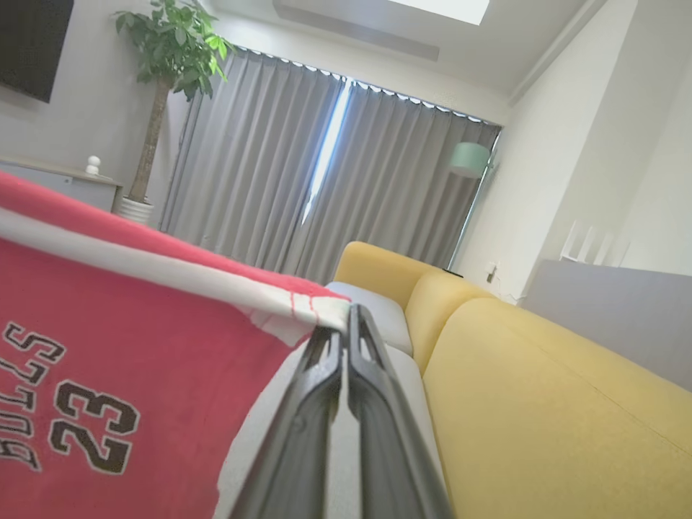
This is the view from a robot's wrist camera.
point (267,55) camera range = 3.52 meters.
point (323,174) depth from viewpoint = 3.51 meters.
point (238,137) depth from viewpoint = 3.58 meters.
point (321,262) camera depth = 3.52 meters.
